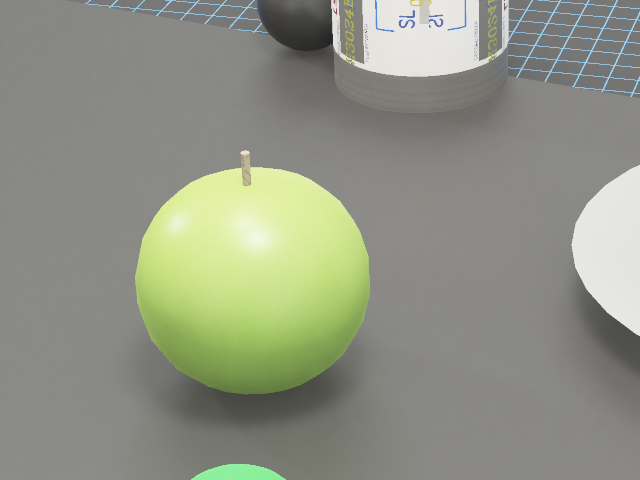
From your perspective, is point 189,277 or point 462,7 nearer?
point 189,277

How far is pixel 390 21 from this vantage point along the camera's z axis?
77.1 centimetres

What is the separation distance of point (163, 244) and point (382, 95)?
207mm

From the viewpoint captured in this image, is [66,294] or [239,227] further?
[66,294]

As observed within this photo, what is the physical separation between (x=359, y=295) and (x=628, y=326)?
0.080 meters

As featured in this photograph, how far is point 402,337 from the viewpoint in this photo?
649 millimetres

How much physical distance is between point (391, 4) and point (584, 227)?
0.454 ft

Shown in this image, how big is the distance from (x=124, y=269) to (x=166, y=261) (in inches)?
3.88

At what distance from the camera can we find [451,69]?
77.9cm

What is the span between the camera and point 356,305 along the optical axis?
0.606 meters

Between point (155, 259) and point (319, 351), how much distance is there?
5.3 centimetres

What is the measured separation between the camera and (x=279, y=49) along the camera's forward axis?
842 millimetres

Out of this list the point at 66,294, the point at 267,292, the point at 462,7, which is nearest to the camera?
the point at 267,292

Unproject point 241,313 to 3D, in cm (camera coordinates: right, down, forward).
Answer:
(-2.2, 2.0, 58.7)

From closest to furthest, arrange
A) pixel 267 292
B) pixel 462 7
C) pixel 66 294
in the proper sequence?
1. pixel 267 292
2. pixel 66 294
3. pixel 462 7

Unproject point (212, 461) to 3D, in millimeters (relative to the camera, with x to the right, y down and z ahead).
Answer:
(-30, 62, 595)

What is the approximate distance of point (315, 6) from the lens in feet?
2.672

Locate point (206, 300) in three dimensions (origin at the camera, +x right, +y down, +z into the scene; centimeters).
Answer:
(-3.2, 1.7, 58.9)

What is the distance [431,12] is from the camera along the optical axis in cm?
76.7

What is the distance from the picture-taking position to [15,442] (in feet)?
1.993

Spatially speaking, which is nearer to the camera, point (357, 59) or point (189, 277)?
point (189, 277)

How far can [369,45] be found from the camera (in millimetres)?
780

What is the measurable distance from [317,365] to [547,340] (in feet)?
0.264
